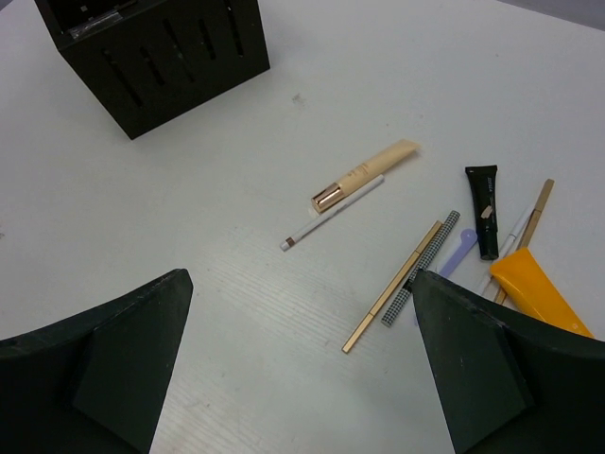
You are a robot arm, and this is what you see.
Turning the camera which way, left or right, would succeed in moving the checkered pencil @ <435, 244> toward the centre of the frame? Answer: Right.
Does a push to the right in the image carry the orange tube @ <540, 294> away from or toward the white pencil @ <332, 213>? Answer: Away from.
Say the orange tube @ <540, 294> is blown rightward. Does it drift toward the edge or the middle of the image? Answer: The edge.
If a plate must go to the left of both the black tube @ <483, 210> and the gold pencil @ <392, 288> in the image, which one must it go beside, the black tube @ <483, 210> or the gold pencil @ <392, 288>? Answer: The gold pencil.
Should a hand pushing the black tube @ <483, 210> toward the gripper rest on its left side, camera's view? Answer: No.
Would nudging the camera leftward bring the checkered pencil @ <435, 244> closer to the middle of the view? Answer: No.
